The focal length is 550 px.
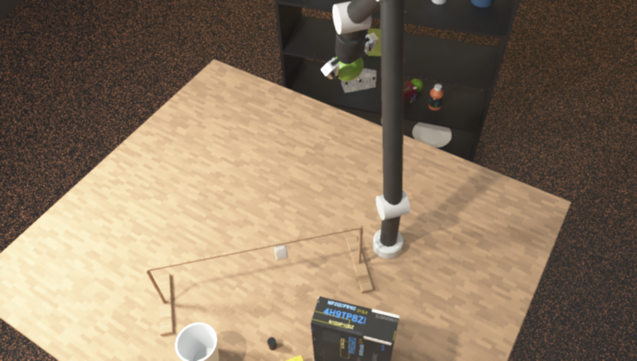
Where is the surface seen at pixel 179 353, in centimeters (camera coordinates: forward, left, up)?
(116.4, 29.6, -36.6)

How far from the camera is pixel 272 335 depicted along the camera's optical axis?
4.222ft

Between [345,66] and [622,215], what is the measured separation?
5.394ft

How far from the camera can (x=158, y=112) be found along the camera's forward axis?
1.767 m

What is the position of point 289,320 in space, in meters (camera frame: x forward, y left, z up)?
(1.309, 0.069, -0.335)

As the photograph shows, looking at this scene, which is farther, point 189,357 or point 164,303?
point 164,303

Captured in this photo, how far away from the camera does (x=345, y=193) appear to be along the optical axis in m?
1.540

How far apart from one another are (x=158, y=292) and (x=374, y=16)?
1297 millimetres

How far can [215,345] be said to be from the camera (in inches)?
46.07

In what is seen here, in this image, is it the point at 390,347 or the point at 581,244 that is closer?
the point at 390,347

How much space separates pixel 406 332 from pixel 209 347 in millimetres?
460

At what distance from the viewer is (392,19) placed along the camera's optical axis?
3.189ft

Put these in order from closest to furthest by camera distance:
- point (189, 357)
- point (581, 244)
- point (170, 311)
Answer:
point (189, 357) → point (170, 311) → point (581, 244)

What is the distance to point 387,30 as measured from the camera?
0.988 meters

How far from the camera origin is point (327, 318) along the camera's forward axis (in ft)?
3.543

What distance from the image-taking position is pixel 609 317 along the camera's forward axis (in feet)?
6.774

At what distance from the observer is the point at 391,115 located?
3.609 feet

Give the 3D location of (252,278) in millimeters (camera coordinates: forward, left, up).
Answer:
(1382, 166, -247)

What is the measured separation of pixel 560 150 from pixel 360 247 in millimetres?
1661

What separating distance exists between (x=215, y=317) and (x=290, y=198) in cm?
39.1

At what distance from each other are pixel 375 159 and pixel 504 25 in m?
0.795

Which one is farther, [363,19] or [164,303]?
[164,303]

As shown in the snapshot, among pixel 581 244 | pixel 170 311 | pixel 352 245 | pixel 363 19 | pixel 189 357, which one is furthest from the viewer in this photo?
pixel 581 244
